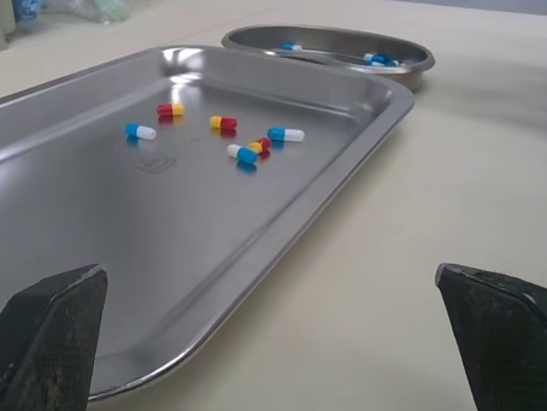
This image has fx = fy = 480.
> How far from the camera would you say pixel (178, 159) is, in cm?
27.7 centimetres
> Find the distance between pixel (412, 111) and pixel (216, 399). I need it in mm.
268 millimetres
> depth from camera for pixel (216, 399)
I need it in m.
0.136 metres
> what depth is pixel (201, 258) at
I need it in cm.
19.7 centimetres
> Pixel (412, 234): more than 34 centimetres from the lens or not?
no
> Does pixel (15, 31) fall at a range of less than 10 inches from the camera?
no
